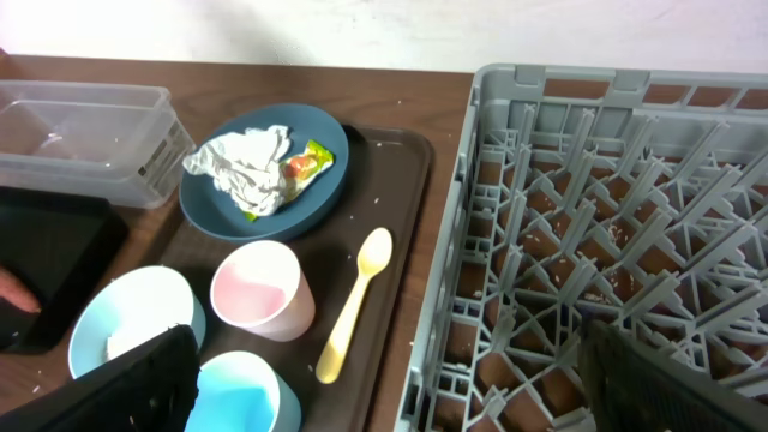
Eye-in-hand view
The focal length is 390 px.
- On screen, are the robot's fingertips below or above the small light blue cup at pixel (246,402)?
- Above.
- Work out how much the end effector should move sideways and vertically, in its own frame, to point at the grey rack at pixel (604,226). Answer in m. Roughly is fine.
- 0.22 metres right, 0.10 metres down.
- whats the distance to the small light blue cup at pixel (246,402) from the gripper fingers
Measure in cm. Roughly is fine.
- 30 centimetres.
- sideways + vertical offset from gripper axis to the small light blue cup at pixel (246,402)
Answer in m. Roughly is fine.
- 0.12 metres left, 0.22 metres down.
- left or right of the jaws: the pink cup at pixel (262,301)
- Left.
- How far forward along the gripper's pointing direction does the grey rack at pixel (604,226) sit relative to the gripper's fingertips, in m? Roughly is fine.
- 0.27 metres.
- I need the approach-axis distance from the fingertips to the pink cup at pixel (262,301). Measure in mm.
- 224 millimetres.
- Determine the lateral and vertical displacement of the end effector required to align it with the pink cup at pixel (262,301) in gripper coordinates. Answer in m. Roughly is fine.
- 0.11 metres left, 0.15 metres down.
